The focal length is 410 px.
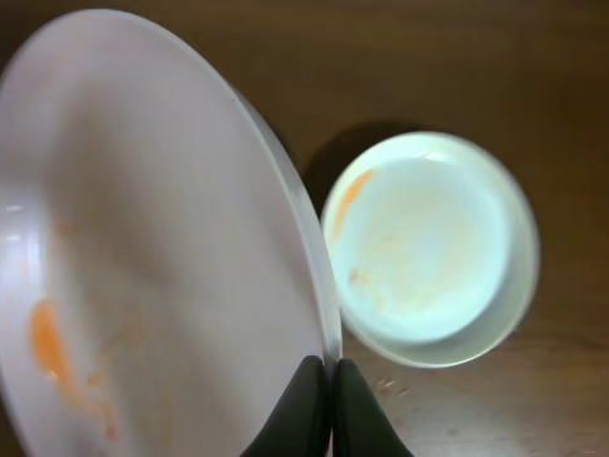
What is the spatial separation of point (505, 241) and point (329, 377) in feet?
1.024

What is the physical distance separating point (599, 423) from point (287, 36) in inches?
17.11

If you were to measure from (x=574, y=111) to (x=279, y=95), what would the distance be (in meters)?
0.287

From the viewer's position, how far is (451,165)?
1.127 feet

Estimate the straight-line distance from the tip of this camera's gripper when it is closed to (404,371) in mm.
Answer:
259

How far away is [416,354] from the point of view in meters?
0.317

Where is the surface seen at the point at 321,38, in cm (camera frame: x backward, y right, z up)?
(-36.2, 1.6, 16.8)

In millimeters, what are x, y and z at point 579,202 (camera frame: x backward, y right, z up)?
(-372, 260, 25)

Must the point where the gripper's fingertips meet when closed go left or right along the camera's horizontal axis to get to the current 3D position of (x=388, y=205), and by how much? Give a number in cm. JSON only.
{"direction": "right", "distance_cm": 6.5}

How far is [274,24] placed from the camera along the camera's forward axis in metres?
0.359

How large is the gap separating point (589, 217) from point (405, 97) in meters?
0.208

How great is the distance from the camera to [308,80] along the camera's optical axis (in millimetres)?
355

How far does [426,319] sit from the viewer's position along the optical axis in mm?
331

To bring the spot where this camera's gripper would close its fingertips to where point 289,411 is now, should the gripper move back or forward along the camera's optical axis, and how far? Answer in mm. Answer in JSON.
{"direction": "back", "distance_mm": 27}

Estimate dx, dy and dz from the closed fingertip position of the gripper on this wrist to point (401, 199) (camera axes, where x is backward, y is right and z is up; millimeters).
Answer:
(-243, 76, 58)

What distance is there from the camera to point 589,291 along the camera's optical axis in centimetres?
36.0

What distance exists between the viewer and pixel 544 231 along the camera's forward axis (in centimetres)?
36.2

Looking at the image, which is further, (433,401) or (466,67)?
(466,67)

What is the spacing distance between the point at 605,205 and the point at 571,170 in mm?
47

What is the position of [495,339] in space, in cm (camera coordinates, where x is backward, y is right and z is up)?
(-31.8, 15.2, -8.8)

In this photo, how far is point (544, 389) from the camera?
0.341 m

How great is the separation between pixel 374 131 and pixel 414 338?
0.581 feet

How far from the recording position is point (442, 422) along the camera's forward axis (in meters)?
0.326
